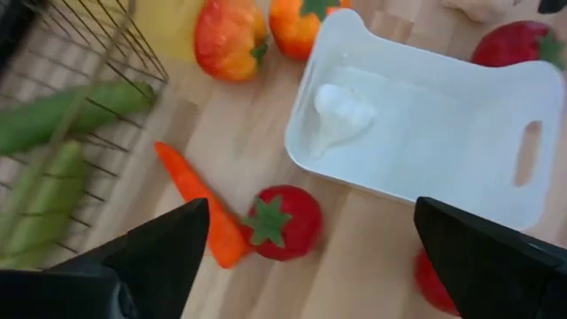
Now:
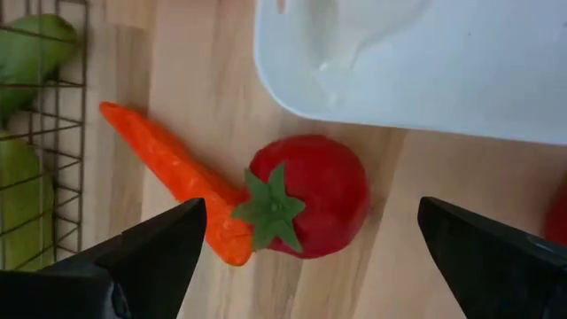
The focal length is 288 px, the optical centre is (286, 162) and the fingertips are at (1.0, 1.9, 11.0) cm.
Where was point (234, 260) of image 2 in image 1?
[225, 263]
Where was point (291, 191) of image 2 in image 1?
[284, 208]
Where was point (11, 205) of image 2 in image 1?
[45, 192]
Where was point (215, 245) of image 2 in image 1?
[214, 250]
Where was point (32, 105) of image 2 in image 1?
[93, 130]
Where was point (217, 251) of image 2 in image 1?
[214, 255]
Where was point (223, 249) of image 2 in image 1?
[219, 254]
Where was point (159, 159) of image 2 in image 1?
[187, 185]
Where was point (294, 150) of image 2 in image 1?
[287, 189]
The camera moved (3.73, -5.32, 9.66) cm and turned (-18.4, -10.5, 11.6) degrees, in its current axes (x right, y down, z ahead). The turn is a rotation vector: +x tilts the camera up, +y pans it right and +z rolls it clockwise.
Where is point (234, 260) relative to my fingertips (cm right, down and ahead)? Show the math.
Match in image 1: (225, 263)
Lens distortion: small
With the camera's turn undone = (225, 263) rotated by (18.4, 10.5, -11.6) degrees = (292, 170)
Disparity in y = 170 - 260 = -90 px
Pixels from centre = 170 - 162 = 8 px
Depth = (focal length * move down - pixels from centre * move ahead) / disparity = (288 * (-5.32) - 8 * 9.66) / (-90) = (-1532.16 - 77.28) / (-90) = -1609.44 / (-90) = 17.9 cm
Right of the camera = (x - centre x) * depth / focal length = (234 - 286) * 17.9 / 288 = -3.2 cm
Down from the camera = (y - centre y) * depth / focal length = (260 - 162) * 17.9 / 288 = 6.1 cm
From the fingertips = (right, down, depth) - fingertips = (-3.2, 6.1, 17.9) - (1.0, 1.9, 11.0) = (-4.2, 4.2, 6.9) cm
Is that point where the fingertips would close? no
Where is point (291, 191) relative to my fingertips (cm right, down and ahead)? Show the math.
Match in image 1: (284, 208)
Lens distortion: small
With the camera's turn undone = (284, 208) rotated by (18.4, 10.5, -11.6) degrees = (337, 109)
Disparity in y = 109 - 191 = -82 px
Pixels from centre = 109 - 162 = -53 px
Depth = (focal length * move down - pixels from centre * move ahead) / disparity = (288 * (-5.32) - (-53) * 9.66) / (-82) = (-1532.16 - (-511.98)) / (-82) = -1020.18 / (-82) = 12.4 cm
Right of the camera = (x - centre x) * depth / focal length = (291 - 286) * 12.4 / 288 = 0.2 cm
Down from the camera = (y - centre y) * depth / focal length = (191 - 162) * 12.4 / 288 = 1.2 cm
From the fingertips = (right, down, depth) - fingertips = (0.2, 1.2, 12.4) - (1.0, 1.9, 11.0) = (-0.8, -0.7, 1.4) cm
Is that point where the fingertips would close? no
